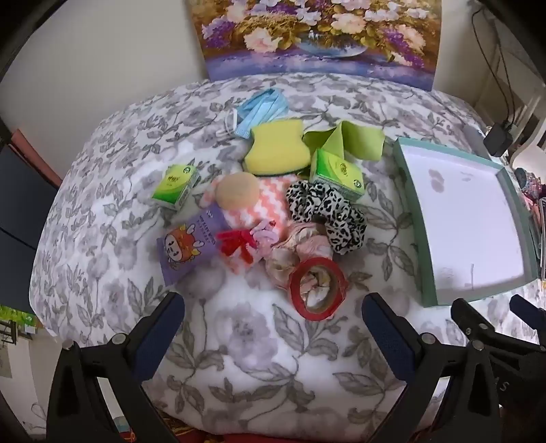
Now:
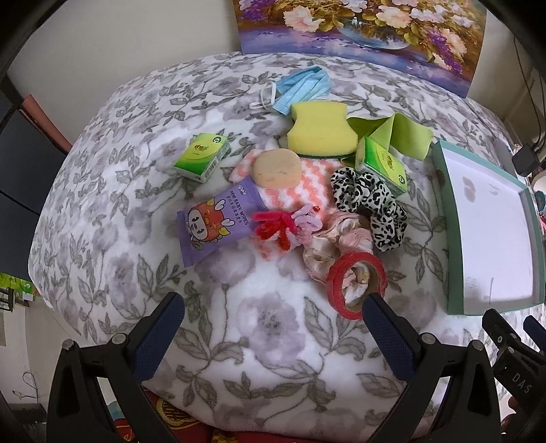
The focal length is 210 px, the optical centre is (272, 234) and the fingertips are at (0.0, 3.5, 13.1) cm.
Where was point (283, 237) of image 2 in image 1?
[244, 252]
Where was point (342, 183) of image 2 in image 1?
[296, 196]
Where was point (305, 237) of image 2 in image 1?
[263, 249]
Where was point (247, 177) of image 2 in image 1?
[213, 202]
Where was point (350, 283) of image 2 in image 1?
[311, 288]
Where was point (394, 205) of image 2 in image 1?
[346, 209]
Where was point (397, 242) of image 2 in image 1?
[355, 244]
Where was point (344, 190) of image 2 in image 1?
[298, 202]
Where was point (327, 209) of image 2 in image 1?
[285, 222]
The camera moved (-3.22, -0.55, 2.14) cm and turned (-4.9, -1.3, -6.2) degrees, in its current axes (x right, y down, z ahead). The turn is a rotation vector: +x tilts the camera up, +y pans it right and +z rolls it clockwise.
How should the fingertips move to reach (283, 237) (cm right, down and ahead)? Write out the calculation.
In image 1: (244, 252)
Lens distortion: small
Corrected for the turn = (244, 252) rotated by (4.9, 1.3, 6.2) degrees = (248, 231)
Parallax in x = 248 − 283 = -35 px
Pixels from centre = 248 − 272 = -24 px
Depth = (focal length × move right − pixels from centre × move ahead) ÷ parallax = (210 × (-3.22) − (-24) × 2.14) ÷ (-35) = (-676.2 − (-51.36)) ÷ (-35) = -624.84 ÷ (-35) = 17.9 cm
Right of the camera = (x − centre x) × depth ÷ focal length = (283 − 272) × 17.9 ÷ 210 = 0.9 cm
Down from the camera = (y − centre y) × depth ÷ focal length = (237 − 234) × 17.9 ÷ 210 = 0.3 cm
Offset = (right, down, depth) − fingertips = (0.9, 0.3, 17.9) − (0.0, 3.5, 13.1) = (0.9, -3.2, 4.8) cm
Between the fingers? no
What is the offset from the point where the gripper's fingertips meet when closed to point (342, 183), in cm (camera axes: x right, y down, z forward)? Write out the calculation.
In image 1: (296, 196)
Lens distortion: too large to triangulate
Depth by eye ≈ 18.5 cm
Right of the camera ≈ 6.6 cm
Down from the camera ≈ -4.8 cm
Offset = (right, down, depth) − fingertips = (6.6, -4.8, 18.5) − (0.0, 3.5, 13.1) = (6.6, -8.3, 5.4) cm
Between the fingers? no
